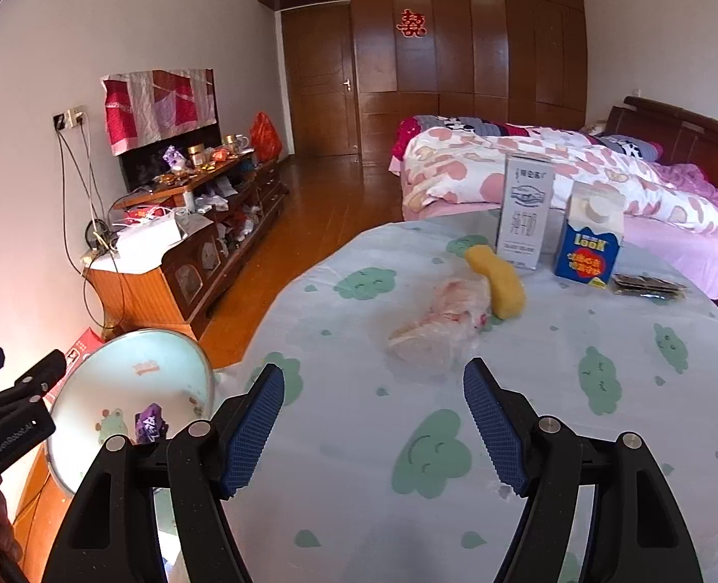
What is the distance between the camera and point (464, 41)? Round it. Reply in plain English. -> Its depth is about 2.3 m.
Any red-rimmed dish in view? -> no
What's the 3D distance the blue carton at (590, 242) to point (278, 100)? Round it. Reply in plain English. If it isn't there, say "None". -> That's roughly 3.9 m.
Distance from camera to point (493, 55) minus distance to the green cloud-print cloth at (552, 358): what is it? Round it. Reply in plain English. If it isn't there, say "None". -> Point (493, 55) is 2.1 m farther back.
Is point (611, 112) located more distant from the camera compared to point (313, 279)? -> yes
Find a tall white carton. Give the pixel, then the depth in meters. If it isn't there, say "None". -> (525, 217), 0.3 m
